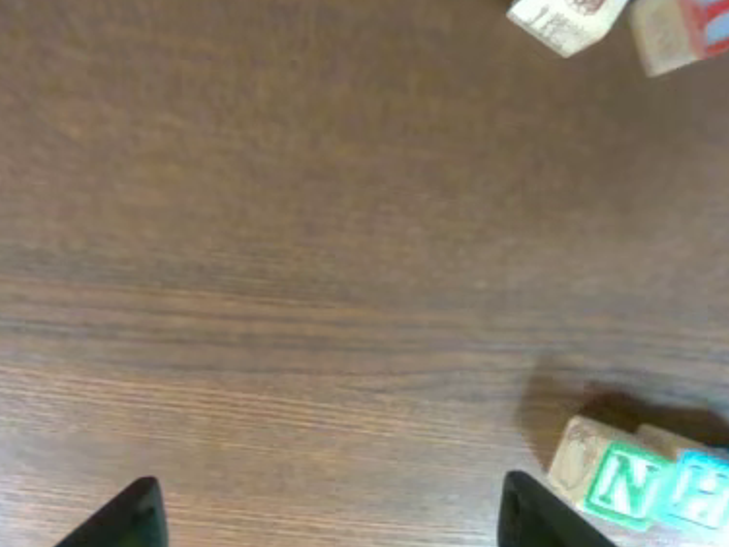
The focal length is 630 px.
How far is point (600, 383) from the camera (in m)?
0.265
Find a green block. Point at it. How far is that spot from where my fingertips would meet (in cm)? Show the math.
Where the fingertips would meet: pixel (330, 509), depth ~ 9.5 cm
Green block: pixel (634, 472), depth ~ 23.8 cm
Forward = object depth - fingertip depth = 23.8 - 9.5 = 14.3 cm
Right of the fingertips ~ 11.4 cm
Down from the fingertips ~ 3.7 cm
Straight-line distance = sqrt(forward**2 + right**2 + down**2) = sqrt(14.3**2 + 11.4**2 + 3.7**2) = 18.7 cm
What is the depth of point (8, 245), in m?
0.240
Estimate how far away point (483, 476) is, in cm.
26.6
